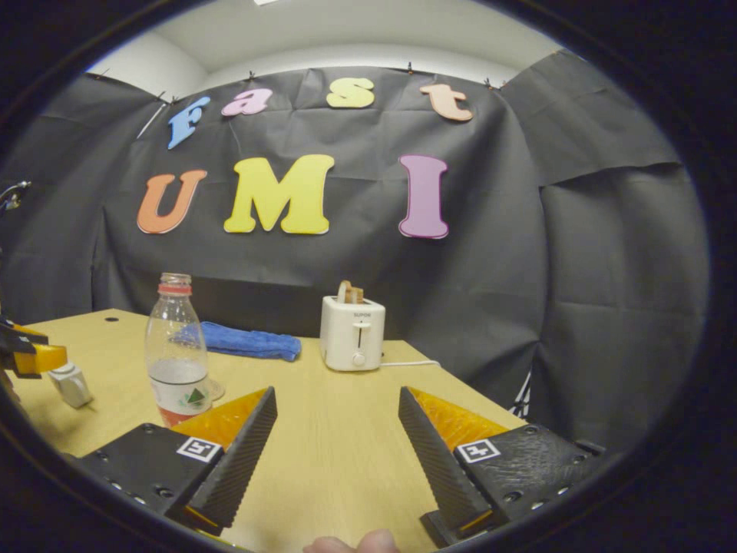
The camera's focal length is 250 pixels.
What's the distance from my viewpoint to the toaster at x=352, y=334? About 46.3 cm.
What's the distance from my viewpoint to the bottle at x=177, y=361? About 14.1 cm.
What's the distance from my viewpoint to pixel x=161, y=210? About 64.8 cm.
